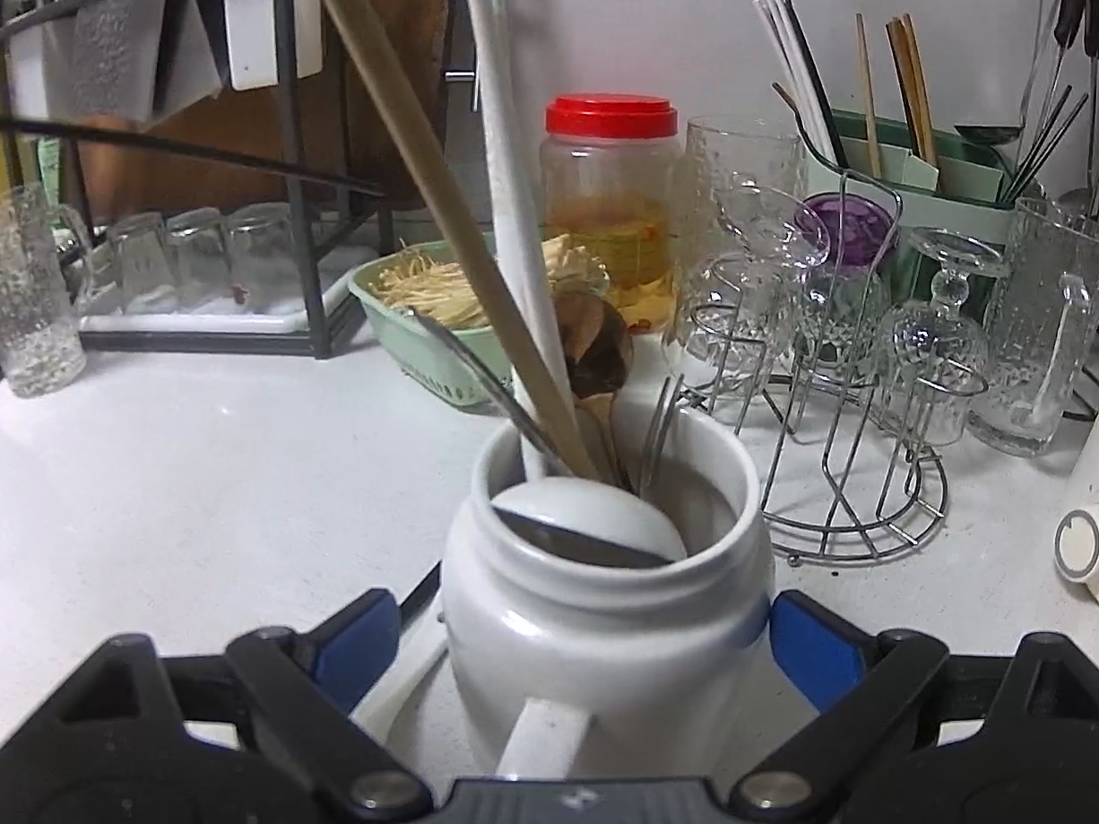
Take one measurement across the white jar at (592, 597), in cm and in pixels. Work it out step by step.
Real size ≈ 7.4 cm
Edge pixels: (443, 605), (772, 589)
Apparent size = √((772 - 443)² + (605 - 589)²) = 329 px
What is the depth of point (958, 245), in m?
0.305
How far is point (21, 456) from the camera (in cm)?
33.5
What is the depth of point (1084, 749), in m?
0.051
